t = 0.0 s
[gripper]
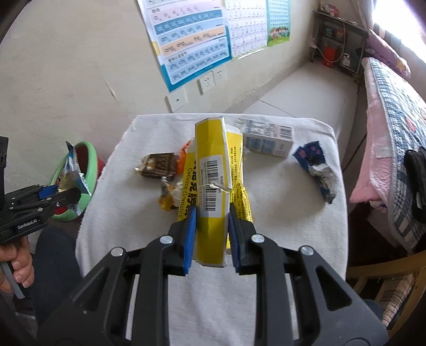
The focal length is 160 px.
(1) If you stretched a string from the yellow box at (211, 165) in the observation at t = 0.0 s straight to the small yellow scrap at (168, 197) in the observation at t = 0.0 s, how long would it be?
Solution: 143 millimeters
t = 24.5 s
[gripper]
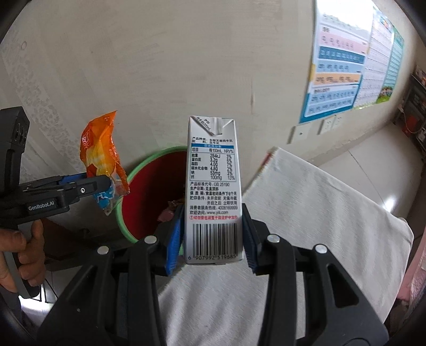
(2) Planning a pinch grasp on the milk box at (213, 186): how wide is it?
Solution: 37 millimeters
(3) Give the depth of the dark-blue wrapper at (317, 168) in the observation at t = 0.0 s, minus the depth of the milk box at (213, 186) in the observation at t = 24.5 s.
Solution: 117 millimeters
